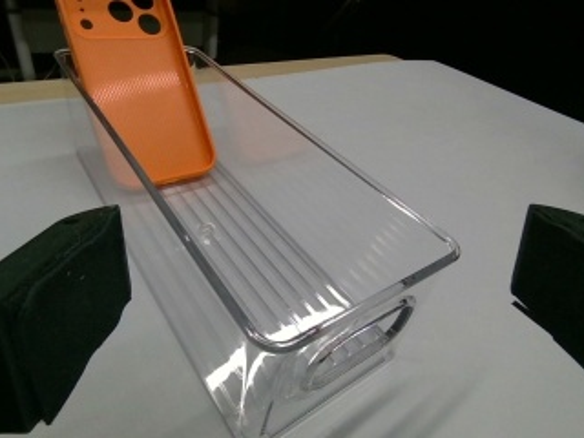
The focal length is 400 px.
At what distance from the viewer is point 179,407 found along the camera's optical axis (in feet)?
0.52

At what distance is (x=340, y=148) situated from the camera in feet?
1.21

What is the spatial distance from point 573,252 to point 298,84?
1.460 ft

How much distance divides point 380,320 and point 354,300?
0.252 ft

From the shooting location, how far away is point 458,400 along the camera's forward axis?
18.4 cm

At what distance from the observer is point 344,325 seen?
0.13 metres

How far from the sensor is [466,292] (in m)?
0.24

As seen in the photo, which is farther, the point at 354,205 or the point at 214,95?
the point at 214,95

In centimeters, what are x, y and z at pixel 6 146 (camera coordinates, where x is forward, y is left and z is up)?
(28.3, 20.6, 5.2)

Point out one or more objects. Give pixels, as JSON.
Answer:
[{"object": "long clear plastic bin", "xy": [338, 274]}]

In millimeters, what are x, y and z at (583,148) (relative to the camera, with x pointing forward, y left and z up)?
(491, -366, 88)

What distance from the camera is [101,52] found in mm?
271

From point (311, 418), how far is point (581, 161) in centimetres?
46.3

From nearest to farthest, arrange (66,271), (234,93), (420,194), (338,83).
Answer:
(66,271), (234,93), (420,194), (338,83)

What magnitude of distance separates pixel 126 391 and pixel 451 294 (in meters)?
0.18

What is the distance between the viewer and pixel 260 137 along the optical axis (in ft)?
0.87

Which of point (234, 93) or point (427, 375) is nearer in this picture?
point (427, 375)

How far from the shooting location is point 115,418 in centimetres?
15.1
